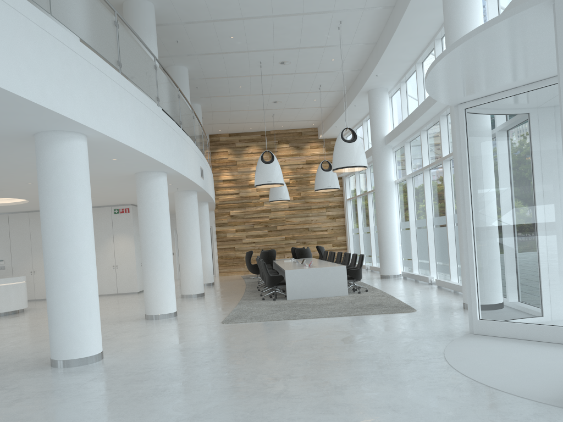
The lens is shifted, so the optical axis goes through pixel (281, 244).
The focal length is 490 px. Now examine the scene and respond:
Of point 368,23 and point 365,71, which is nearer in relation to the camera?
point 368,23

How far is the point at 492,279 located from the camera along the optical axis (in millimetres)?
6394

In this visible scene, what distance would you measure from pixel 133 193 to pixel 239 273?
9.92 m

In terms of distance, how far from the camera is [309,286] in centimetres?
1184

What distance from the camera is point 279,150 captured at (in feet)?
75.7

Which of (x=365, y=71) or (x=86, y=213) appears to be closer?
(x=86, y=213)

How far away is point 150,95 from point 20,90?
14.0 ft

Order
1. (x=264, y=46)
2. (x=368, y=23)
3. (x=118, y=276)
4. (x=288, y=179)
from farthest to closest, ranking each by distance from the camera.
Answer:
(x=288, y=179) → (x=118, y=276) → (x=264, y=46) → (x=368, y=23)

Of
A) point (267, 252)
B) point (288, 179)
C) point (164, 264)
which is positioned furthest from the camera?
point (288, 179)

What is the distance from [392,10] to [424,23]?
0.89 meters

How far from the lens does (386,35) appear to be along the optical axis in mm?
12307

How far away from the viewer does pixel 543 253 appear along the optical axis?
588 centimetres

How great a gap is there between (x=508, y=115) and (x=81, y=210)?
18.5ft

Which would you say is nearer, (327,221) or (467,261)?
(467,261)

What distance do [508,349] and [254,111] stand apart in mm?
15772

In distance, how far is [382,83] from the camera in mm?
15286

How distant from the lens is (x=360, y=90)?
52.1ft

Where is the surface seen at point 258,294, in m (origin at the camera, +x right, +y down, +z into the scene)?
(-0.63, 1.38, 13.48)

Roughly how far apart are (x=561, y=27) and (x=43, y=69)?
502 cm

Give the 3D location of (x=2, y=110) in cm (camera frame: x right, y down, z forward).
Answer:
(-307, -147, 536)

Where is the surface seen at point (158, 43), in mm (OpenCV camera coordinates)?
(-3134, -5131, 12435)

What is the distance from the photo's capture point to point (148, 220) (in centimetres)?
1016

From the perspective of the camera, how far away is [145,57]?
8873mm
